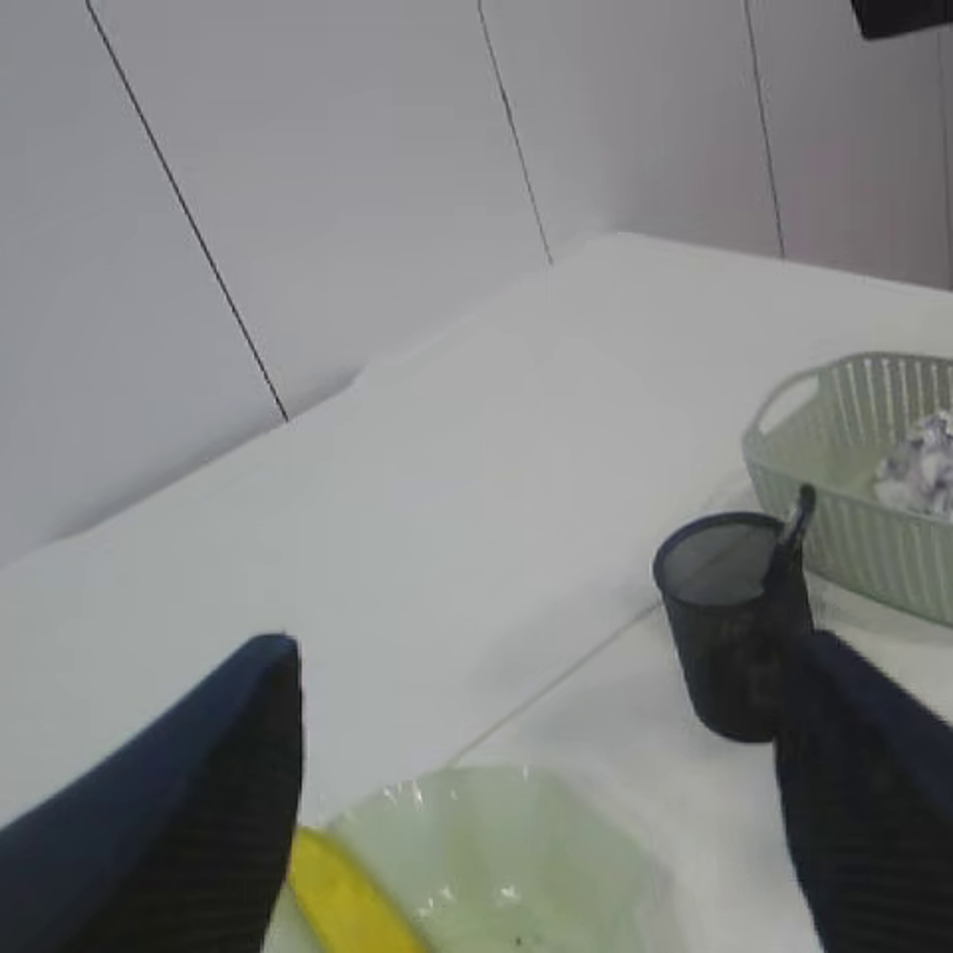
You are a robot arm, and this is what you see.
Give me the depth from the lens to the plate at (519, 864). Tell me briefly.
About 20.5 inches from the camera.
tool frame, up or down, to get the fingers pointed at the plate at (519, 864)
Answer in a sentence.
The gripper should go down.
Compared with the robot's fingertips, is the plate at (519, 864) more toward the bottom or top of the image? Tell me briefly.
The plate at (519, 864) is nearer the bottom of the image than the robot's fingertips.
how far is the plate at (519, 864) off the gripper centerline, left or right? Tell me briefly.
Looks like 0.2 inches to the left.
